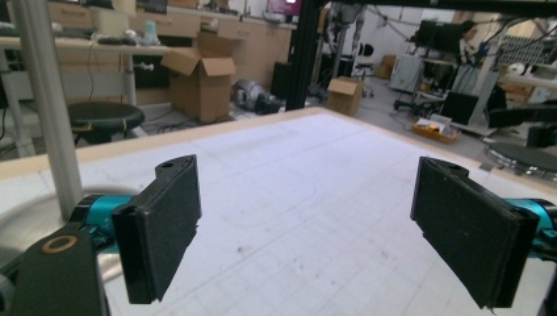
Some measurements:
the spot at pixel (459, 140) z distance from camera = 283 cm
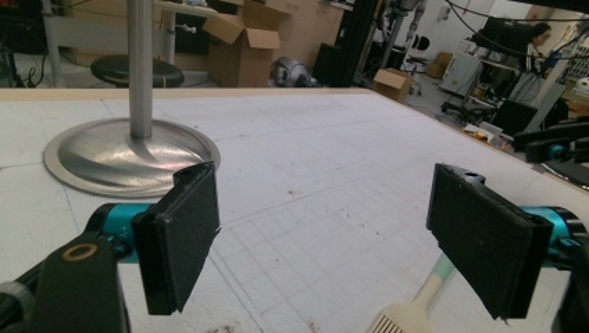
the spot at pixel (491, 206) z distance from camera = 7 cm
